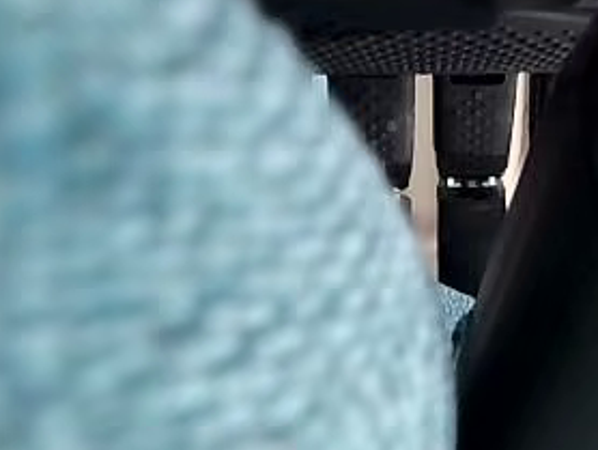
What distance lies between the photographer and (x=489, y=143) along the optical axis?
134 mm

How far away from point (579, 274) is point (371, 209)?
2.3cm

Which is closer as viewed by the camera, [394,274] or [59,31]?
[59,31]

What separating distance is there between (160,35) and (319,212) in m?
0.021

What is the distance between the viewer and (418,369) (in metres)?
0.074

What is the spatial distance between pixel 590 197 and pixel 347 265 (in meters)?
0.026

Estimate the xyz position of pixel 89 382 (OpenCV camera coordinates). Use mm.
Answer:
(-14, 11, 54)

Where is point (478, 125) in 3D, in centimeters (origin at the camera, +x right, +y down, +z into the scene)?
(3.7, -2.0, 13.2)

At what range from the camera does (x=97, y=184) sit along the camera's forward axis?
5.3 cm

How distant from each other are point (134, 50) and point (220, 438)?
0.103ft

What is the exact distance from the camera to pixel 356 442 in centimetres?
6.8

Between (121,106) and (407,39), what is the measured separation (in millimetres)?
41

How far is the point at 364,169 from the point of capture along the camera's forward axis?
68 mm

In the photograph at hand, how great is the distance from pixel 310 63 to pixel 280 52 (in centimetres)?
2.7

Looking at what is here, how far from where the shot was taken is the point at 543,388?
2.87 inches

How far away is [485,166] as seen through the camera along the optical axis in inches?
5.43

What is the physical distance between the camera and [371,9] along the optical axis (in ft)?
0.213

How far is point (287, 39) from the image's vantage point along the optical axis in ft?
0.222

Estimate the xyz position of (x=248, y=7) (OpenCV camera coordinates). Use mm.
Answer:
(-5, -20, 61)
